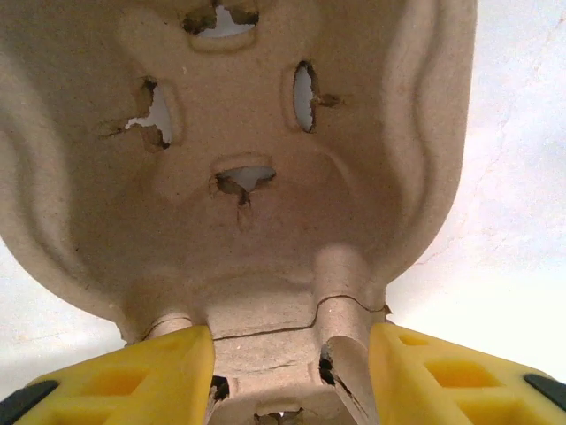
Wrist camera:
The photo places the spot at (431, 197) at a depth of 8.2 cm.
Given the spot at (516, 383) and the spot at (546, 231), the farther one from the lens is the spot at (546, 231).
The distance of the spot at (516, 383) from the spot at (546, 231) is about 12.1 cm.
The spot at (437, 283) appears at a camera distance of 15.8 cm.
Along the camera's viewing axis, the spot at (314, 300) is 8.7 cm out.
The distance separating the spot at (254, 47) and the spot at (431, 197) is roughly 6.7 cm.
